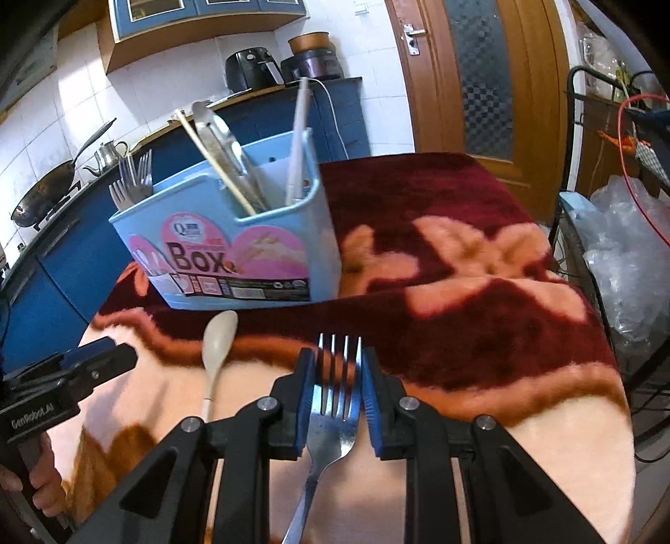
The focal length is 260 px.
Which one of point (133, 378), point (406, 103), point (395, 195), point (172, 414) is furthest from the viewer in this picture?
point (406, 103)

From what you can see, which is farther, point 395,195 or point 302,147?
point 395,195

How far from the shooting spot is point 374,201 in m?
0.28

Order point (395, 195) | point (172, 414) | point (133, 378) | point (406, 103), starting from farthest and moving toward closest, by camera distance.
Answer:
point (406, 103)
point (395, 195)
point (133, 378)
point (172, 414)

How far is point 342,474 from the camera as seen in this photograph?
0.331 ft

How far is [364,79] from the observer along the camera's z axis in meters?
1.07

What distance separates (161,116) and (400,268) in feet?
4.36

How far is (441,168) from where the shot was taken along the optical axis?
31.8 cm

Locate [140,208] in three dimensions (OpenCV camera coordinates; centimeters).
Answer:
(-14.1, -6.0, 13.9)

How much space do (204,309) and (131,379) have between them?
0.10 m

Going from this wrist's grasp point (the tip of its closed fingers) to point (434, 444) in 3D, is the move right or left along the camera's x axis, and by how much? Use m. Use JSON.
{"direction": "right", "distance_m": 0.026}

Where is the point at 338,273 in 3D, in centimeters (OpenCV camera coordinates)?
(0.2, -1.4, 21.3)

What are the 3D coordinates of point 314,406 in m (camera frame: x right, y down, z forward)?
(-0.010, 0.056, 0.115)

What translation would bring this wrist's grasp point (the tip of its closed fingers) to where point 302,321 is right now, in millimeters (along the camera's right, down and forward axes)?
(-24, -15, 47)

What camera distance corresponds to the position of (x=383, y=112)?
1.18 metres

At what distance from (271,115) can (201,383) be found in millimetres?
996

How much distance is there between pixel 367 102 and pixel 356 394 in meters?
1.56

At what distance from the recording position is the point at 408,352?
14.0 cm

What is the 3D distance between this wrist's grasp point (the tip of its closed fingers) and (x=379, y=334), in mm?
37

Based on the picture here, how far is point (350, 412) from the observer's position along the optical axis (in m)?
0.11

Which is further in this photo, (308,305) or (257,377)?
(308,305)

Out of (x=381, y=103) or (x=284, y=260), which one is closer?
(x=284, y=260)

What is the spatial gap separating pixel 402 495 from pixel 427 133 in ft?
4.60

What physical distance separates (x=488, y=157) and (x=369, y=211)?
119.5 cm

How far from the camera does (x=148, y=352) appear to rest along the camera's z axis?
0.607 ft

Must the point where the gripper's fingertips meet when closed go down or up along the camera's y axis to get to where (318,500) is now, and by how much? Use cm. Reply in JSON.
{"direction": "down", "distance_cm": 6.4}

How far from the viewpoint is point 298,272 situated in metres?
0.17
